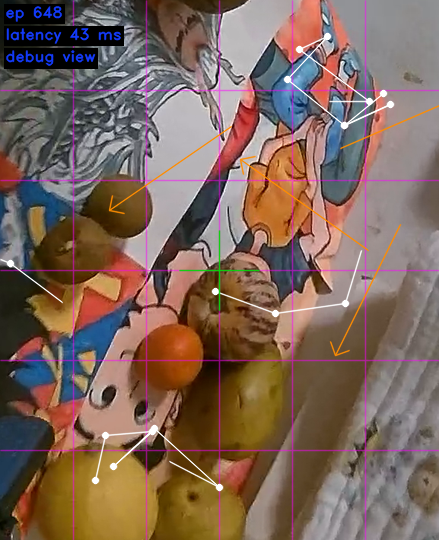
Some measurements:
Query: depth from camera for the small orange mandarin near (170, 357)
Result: 10.9 inches
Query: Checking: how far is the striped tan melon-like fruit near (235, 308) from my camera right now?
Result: 11.3 inches
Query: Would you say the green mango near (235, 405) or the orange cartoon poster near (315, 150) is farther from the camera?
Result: the orange cartoon poster
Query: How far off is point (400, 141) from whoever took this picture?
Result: 17.1 inches
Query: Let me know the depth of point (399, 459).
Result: 11.9 inches
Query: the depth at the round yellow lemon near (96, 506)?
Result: 8.9 inches
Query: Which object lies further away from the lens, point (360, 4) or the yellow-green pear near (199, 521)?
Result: point (360, 4)
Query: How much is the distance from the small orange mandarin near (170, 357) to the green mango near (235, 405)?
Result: 1.9 inches
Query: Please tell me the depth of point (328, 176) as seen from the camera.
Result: 15.8 inches
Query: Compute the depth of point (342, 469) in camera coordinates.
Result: 12.1 inches
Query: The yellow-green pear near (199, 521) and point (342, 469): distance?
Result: 3.4 inches
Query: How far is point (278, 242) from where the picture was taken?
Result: 14.6 inches
